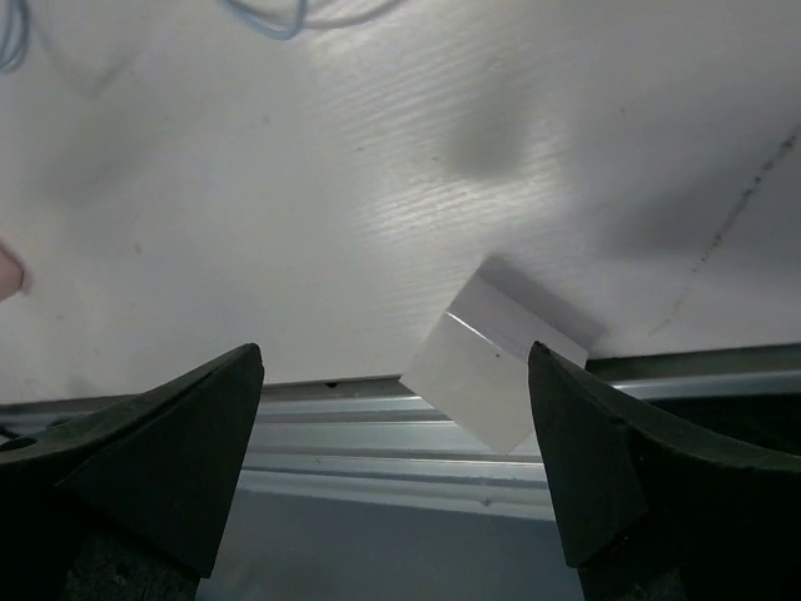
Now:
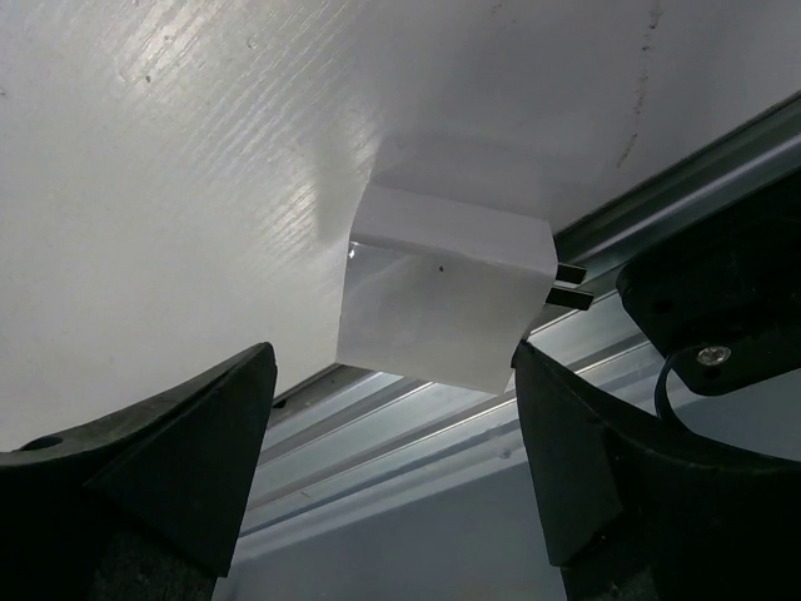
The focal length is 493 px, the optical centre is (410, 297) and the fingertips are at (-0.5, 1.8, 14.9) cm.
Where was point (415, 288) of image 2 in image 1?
[474, 359]
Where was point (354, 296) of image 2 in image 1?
[431, 346]
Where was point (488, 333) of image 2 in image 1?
[510, 409]
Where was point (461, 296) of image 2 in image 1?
[502, 377]
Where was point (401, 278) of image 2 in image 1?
[467, 349]
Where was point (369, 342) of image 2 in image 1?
[427, 378]
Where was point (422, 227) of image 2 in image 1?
[497, 322]
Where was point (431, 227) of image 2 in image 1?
[503, 324]
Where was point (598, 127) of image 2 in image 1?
[645, 305]
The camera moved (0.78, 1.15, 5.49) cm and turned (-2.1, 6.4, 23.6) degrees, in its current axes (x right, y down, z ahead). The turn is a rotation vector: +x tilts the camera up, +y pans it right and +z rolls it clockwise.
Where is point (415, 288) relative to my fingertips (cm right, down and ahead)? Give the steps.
Match in image 1: (474, 359)
Lens distortion: small
Corrected for the turn = (474, 359) rotated by (2.1, -6.4, -23.6) degrees = (435, 321)
Parallax in y = 321 - 288 = 33 px
Pixels from centre = 321 - 297 = 24 px
Depth = (focal length * move down - pixels from centre * move ahead) / parallax = (493 * 1.15 - 24 * 5.49) / 33 = (566.95 - 131.76) / 33 = 435.19 / 33 = 13.2 cm
Right of the camera = (x - centre x) * depth / focal length = (415 - 410) * 13.2 / 493 = 0.1 cm
Down from the camera = (y - centre y) * depth / focal length = (288 - 297) * 13.2 / 493 = -0.2 cm
Offset = (right, down, depth) - fingertips = (0.1, -0.2, 13.2) - (-0.5, 1.8, 14.9) = (0.6, -2.0, -1.7) cm
Is that point where the fingertips would close? no
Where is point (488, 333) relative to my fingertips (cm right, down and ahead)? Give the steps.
Match in image 1: (510, 409)
Lens distortion: small
Corrected for the turn = (510, 409) rotated by (2.1, -6.4, -23.6) degrees = (486, 352)
Parallax in y = 352 - 333 = 19 px
Pixels from centre = 352 - 297 = 55 px
Depth = (focal length * move down - pixels from centre * move ahead) / parallax = (493 * 1.15 - 55 * 5.49) / 19 = (566.95 - 301.95) / 19 = 265 / 19 = 13.9 cm
Right of the camera = (x - centre x) * depth / focal length = (488 - 410) * 13.9 / 493 = 2.2 cm
Down from the camera = (y - centre y) * depth / focal length = (333 - 297) * 13.9 / 493 = 1.0 cm
Offset = (right, down, depth) - fingertips = (2.2, 1.0, 13.9) - (-0.5, 1.8, 14.9) = (2.7, -0.8, -1.0) cm
Is that point where the fingertips would close? maybe
